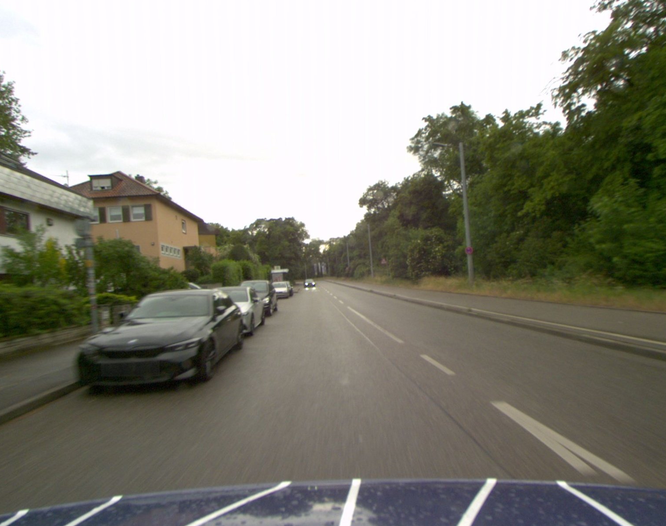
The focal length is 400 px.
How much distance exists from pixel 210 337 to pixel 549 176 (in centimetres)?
1930

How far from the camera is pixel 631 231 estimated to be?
1249cm

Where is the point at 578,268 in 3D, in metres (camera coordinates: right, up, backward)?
(9.11, -0.22, -14.19)

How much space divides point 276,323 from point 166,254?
2196 centimetres

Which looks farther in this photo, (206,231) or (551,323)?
(206,231)

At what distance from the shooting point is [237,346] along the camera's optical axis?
911 cm

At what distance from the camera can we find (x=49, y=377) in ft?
23.8

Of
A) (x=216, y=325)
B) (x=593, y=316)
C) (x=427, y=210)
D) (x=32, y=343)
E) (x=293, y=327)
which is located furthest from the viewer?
(x=427, y=210)

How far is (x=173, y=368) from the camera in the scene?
5.75 metres

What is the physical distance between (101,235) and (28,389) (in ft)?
96.5

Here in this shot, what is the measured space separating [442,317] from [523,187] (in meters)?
10.3

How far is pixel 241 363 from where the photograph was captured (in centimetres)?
823

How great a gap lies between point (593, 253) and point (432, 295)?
377 inches

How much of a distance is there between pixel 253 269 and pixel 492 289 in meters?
30.7

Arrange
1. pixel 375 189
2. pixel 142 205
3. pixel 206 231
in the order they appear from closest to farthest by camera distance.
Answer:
1. pixel 142 205
2. pixel 206 231
3. pixel 375 189

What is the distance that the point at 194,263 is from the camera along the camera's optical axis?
3525cm

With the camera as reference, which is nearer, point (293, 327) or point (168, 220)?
point (293, 327)

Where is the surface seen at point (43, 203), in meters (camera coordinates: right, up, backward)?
(-12.74, 2.60, -18.78)

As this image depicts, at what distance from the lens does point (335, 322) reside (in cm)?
1438

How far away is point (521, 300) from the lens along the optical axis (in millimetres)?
15666

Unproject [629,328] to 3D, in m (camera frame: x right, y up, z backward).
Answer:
(6.75, -1.49, -8.56)

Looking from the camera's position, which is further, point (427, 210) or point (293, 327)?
point (427, 210)

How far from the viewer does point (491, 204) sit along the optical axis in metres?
27.7
